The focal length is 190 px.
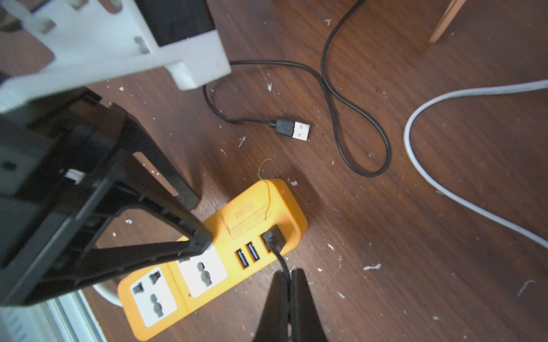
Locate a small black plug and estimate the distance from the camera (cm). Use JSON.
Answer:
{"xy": [274, 237], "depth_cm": 12.2}

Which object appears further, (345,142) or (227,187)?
(227,187)

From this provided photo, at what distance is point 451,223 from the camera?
0.133m

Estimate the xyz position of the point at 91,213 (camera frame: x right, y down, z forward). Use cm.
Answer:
(-7.8, 1.6, 8.0)

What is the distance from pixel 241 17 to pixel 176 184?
5.88 inches

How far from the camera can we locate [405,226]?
140mm

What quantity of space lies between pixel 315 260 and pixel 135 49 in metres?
0.164

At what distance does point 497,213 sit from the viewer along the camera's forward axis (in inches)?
4.99

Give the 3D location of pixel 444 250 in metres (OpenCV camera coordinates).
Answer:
(0.115, 0.051, 0.134)

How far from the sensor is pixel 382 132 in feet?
0.469

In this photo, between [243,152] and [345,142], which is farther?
[243,152]

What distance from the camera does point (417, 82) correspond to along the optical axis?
13.9 cm

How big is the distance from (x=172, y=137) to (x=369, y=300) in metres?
0.215

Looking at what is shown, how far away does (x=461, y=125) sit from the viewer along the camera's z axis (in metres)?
0.133

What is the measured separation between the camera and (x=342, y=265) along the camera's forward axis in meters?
0.149

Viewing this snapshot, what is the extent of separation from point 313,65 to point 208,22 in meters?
0.089

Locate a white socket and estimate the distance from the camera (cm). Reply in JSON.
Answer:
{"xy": [204, 267], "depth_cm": 14.1}

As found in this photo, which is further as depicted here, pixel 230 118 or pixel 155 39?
pixel 230 118

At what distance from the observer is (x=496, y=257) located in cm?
12.7
